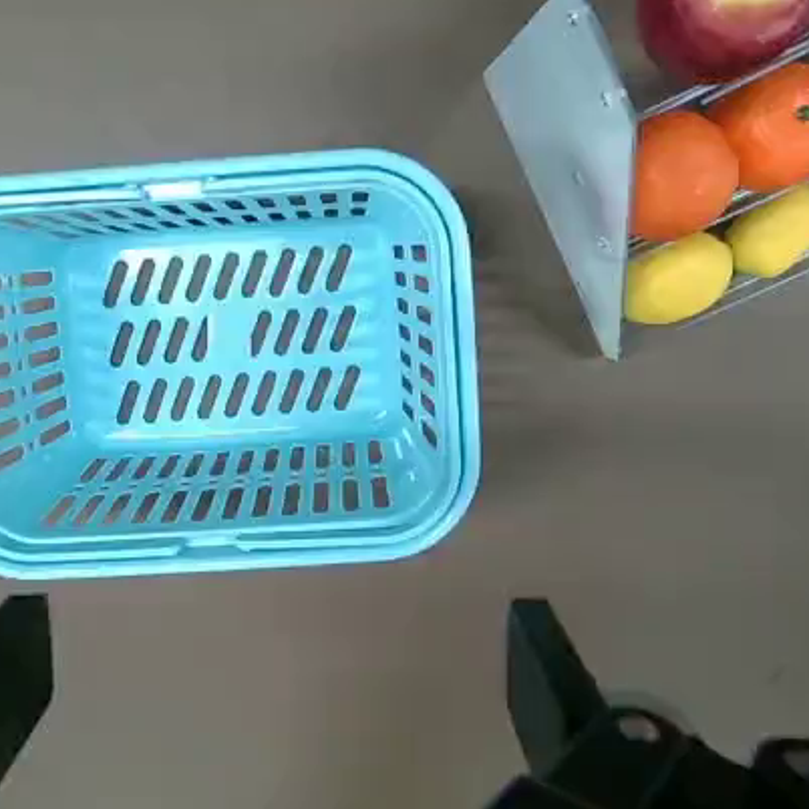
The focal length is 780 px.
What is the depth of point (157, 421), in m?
0.627
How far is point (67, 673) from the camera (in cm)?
65.9
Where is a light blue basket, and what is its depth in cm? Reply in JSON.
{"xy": [198, 365], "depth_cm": 61.9}
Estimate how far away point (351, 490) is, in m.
0.533
